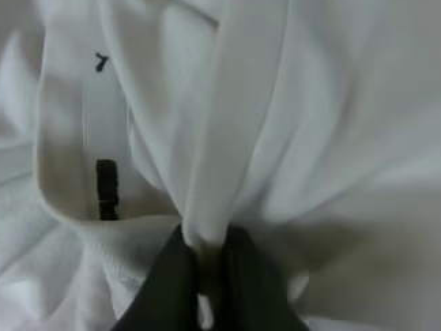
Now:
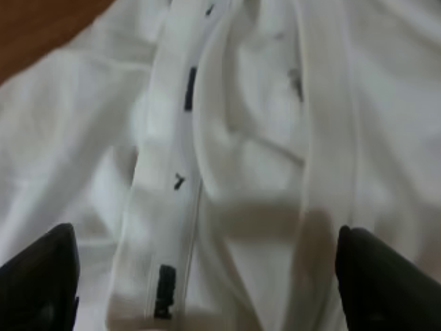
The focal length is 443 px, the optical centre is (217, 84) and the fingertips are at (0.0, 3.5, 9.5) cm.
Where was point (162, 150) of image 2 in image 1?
[74, 28]
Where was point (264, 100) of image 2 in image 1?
out of view
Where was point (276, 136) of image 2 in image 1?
out of view
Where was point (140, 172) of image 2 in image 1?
[50, 56]
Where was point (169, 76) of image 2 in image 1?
out of view
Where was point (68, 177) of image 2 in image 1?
out of view
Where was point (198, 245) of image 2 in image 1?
[134, 130]
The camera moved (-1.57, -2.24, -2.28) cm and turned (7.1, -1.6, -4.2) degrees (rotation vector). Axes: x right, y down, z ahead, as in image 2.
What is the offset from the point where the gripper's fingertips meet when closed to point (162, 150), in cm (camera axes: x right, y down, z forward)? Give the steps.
Same point in image 1: (74, 28)
Lens distortion: small
With the camera's turn undone = (74, 28) rotated by (-7.1, 1.6, 4.2) degrees = (91, 74)
Parallax in y = 74 - 150 = -76 px
Pixels from centre = 74 - 84 = -10 px
Depth = (focal length * move down - pixels from centre * move ahead) / parallax = (443 * (-2.24) - (-10) * (-2.28)) / (-76) = (-992.32 - 22.8) / (-76) = -1015.12 / (-76) = 13.4 cm
Right of the camera = (x - centre x) * depth / focal length = (162 - 217) * 13.4 / 443 = -1.7 cm
Down from the camera = (y - centre y) * depth / focal length = (150 - 84) * 13.4 / 443 = 2.0 cm
From the fingertips = (right, down, depth) - fingertips = (-1.7, 2.0, 13.4) - (0.0, 3.5, 9.5) = (-1.7, -1.5, 3.9) cm
Between the fingers? no
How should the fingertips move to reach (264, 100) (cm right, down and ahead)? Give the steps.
Same point in image 1: out of view, so can't triangulate
Depth ~ 13.0 cm
Right of the camera = (x - centre x) * depth / focal length = (264 - 217) * 13.0 / 443 = 1.4 cm
Down from the camera = (y - centre y) * depth / focal length = (100 - 84) * 13.0 / 443 = 0.5 cm
From the fingertips = (right, down, depth) - fingertips = (1.4, 0.5, 13.0) - (0.0, 3.5, 9.5) = (1.4, -3.0, 3.5) cm
Between the fingers? no
